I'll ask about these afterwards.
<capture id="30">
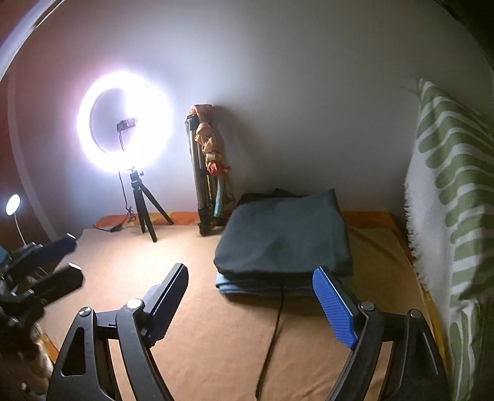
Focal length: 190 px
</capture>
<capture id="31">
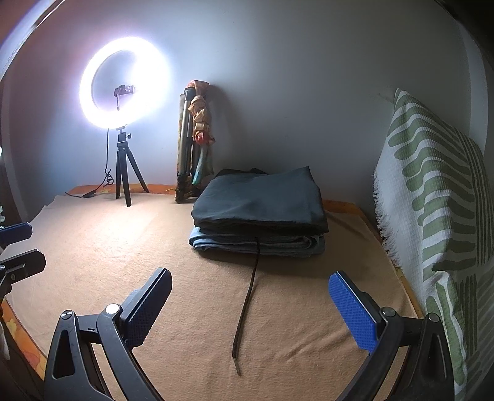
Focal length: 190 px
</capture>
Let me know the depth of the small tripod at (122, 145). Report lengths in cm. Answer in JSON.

{"value_cm": 41.0}

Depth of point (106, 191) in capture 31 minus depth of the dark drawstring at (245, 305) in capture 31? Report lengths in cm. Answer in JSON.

{"value_cm": 27.7}

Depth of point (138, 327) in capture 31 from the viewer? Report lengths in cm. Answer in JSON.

{"value_cm": 6.1}

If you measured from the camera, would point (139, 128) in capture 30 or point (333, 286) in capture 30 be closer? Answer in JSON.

{"value": "point (333, 286) in capture 30"}

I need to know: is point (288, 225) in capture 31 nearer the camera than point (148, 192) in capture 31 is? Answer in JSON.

{"value": true}

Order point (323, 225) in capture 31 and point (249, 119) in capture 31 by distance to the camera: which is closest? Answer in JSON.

{"value": "point (323, 225) in capture 31"}

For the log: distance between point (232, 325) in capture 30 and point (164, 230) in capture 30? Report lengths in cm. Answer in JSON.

{"value_cm": 36.2}

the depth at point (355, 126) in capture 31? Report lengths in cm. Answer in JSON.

{"value_cm": 44.9}

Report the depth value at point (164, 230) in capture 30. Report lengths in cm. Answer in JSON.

{"value_cm": 53.0}

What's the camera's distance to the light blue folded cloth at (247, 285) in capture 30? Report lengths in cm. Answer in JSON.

{"value_cm": 30.9}

